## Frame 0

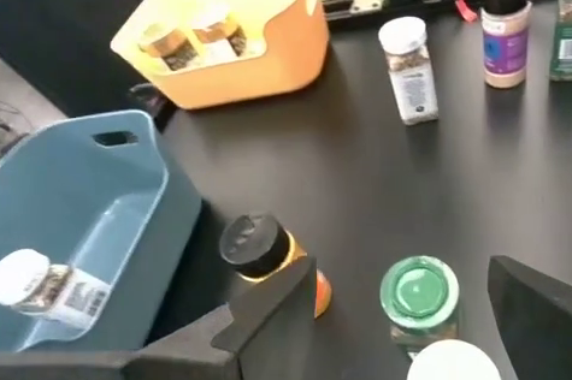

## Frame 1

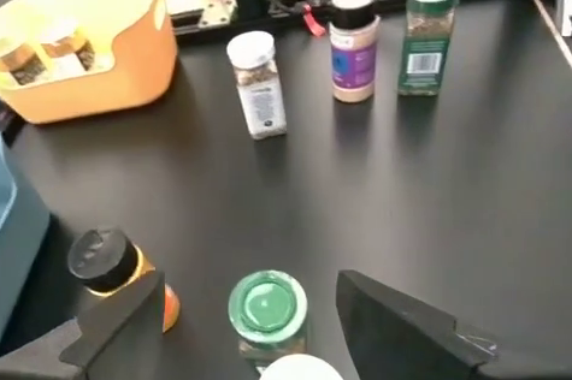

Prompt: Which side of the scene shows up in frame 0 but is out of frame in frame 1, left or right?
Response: left

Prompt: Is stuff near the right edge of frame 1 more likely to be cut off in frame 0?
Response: yes

